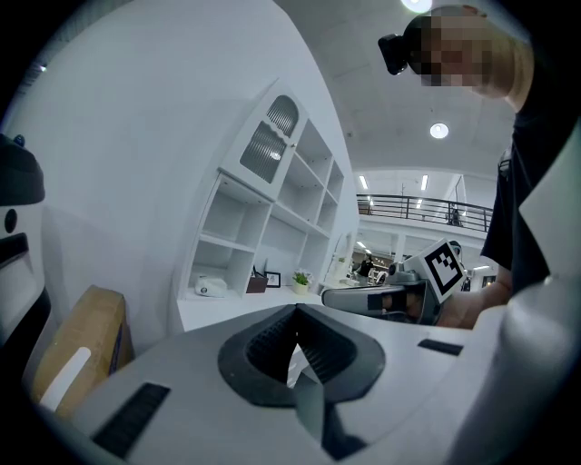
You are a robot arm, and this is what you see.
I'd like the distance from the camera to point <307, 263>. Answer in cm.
The camera is 125.9 cm from point <307, 263>.

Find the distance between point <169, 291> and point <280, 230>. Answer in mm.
Straight line: 814 mm.

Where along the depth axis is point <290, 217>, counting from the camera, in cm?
Looks like 88.2 cm.

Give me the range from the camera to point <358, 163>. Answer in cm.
That's 475.9 cm.

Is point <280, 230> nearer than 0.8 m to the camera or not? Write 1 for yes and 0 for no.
0

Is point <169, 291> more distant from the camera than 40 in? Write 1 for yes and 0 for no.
0

